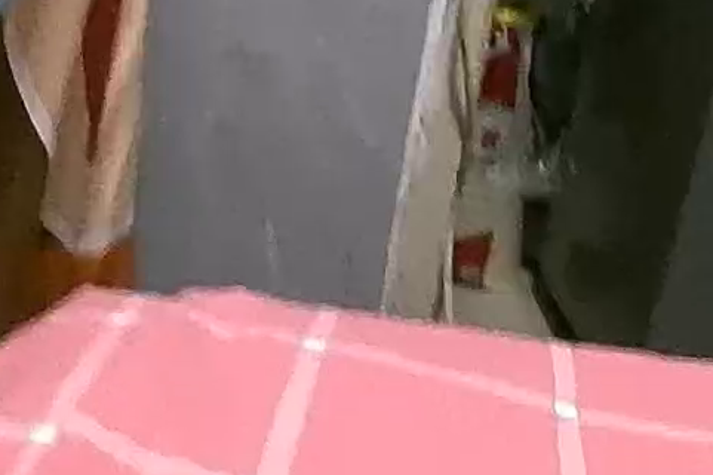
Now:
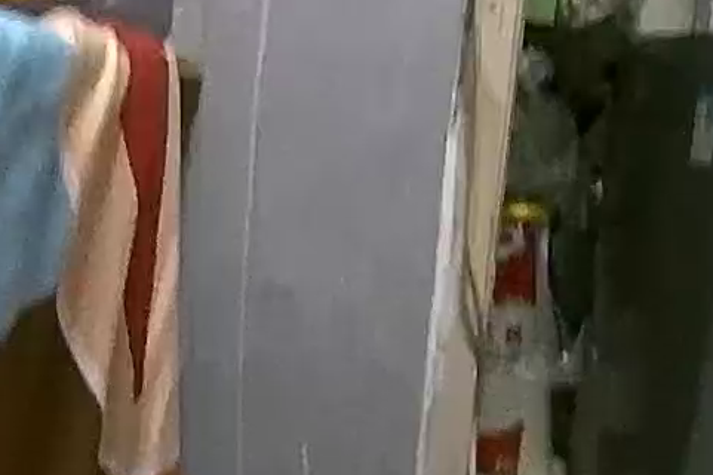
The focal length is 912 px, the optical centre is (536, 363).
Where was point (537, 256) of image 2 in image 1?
[519, 60]
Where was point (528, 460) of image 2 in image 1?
[495, 270]
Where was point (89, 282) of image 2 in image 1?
[44, 13]
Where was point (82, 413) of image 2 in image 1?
[25, 158]
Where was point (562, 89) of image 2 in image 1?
out of view
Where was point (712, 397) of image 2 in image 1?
[696, 214]
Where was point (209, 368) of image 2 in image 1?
[172, 139]
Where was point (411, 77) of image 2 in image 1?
out of view
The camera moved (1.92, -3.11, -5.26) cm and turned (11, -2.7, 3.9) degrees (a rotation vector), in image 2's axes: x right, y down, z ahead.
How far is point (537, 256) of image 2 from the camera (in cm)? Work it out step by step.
Match in image 1: (519, 60)
Lens distortion: too large to triangulate
Estimated depth ≈ 171.7 cm
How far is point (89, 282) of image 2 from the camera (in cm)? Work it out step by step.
Match in image 1: (44, 13)
Lens distortion: too large to triangulate
Estimated depth ≈ 42.6 cm
